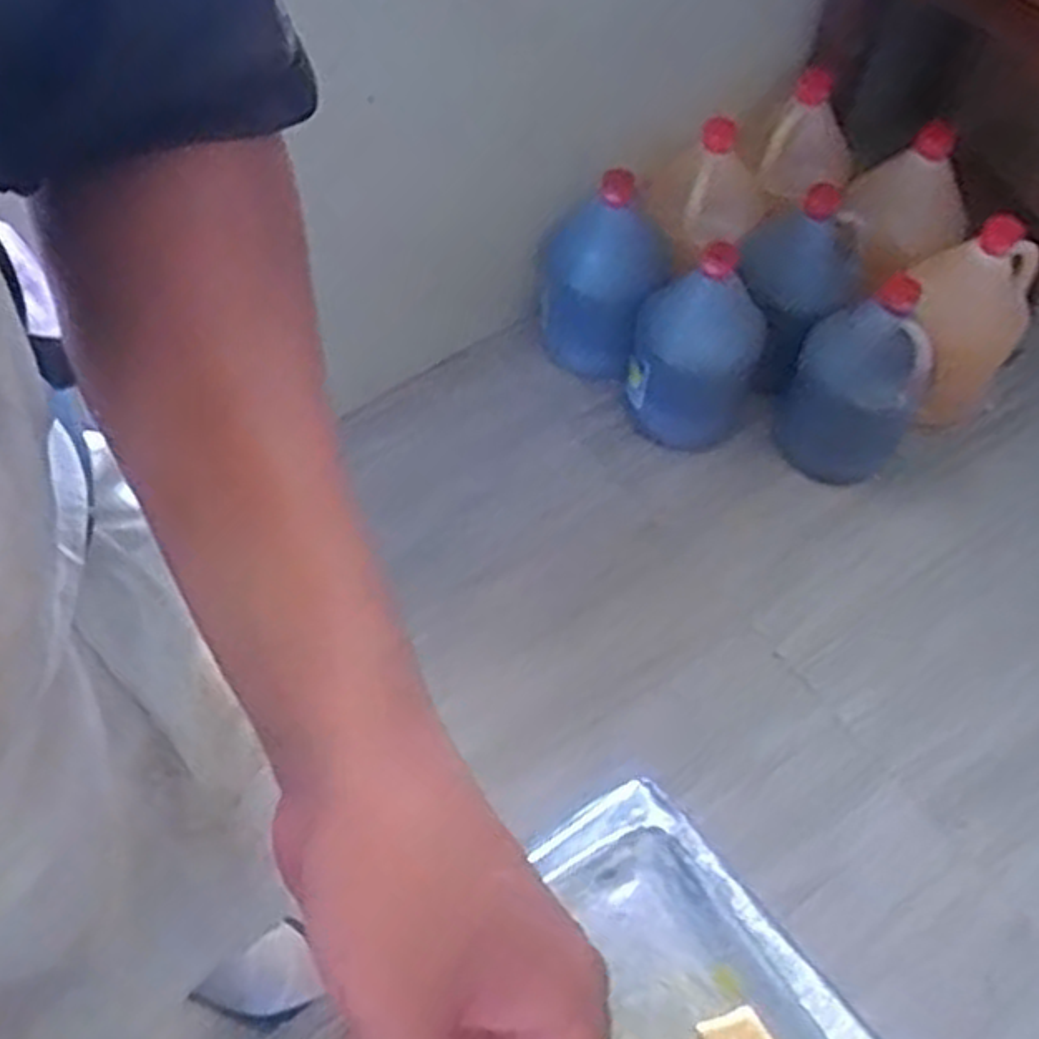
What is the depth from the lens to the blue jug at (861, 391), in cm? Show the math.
Edge pixels: (902, 273), (819, 481)
Actual span across the line of sight ≈ 28.6 cm
Span in pixels = √((902 - 819)² + (481 - 273)²) = 224 px
Focal length ≈ 1120 px
Distance from the camera = focal length · actual span / span in pixels = 1120 · 28.6 / 224 = 143.0 cm
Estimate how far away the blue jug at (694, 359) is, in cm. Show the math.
Edge pixels: (730, 244), (663, 447)
Actual span across the line of sight ≈ 28.2 cm
Span in pixels = √((730 - 663)² + (447 - 244)²) = 214 px
Distance from the camera = focal length · actual span / span in pixels = 1120 · 28.2 / 214 = 147.6 cm
